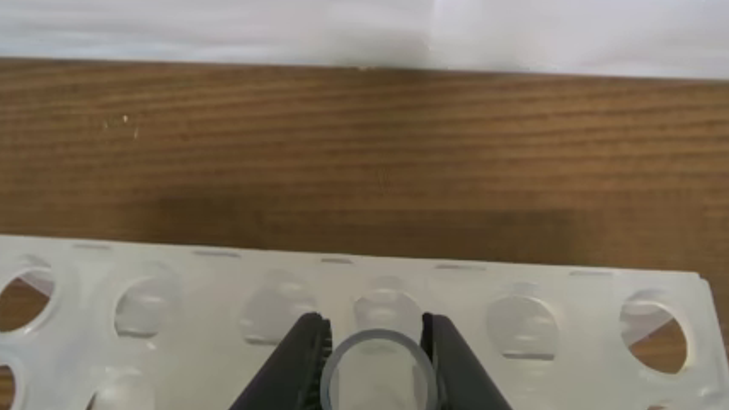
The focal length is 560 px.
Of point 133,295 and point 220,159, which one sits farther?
point 220,159

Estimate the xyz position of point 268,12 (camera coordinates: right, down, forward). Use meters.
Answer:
(-0.045, -0.090, 0.256)

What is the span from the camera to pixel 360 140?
261 millimetres

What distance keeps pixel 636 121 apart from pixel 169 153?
0.225 meters

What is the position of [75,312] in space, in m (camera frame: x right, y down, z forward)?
(-0.069, 0.025, 0.135)

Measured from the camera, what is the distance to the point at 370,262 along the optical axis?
13.7 cm

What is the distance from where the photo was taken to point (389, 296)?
0.438 ft

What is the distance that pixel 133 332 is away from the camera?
13.3cm

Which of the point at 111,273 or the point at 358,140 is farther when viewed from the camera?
the point at 358,140

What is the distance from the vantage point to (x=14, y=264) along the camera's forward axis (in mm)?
139

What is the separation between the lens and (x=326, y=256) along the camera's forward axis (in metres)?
0.138

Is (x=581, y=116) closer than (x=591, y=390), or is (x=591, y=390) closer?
(x=591, y=390)

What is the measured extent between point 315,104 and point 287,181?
44 millimetres

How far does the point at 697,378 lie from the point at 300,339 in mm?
92

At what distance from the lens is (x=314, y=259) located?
138 millimetres

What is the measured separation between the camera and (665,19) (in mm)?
245

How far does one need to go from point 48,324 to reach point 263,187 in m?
0.127
